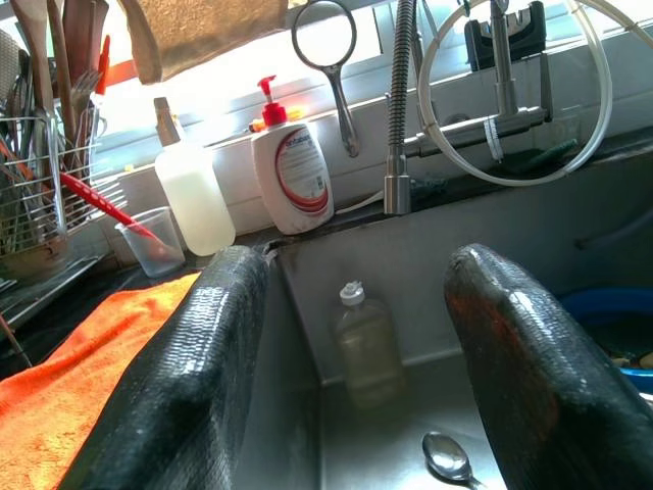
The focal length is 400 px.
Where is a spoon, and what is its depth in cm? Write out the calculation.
Location: (448, 456)
Edge pixels: (431, 473), (467, 454)
Span in the image = √((467 - 431)² + (473 - 454)²) = 41 px
Physical span ≈ 4.3 cm
Depth = focal length · physical span / span in the image = 400 · 4.3 / 41 = 42.0 cm
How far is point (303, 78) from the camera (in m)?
0.602
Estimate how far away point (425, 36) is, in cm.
47.1
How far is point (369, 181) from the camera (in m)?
0.556
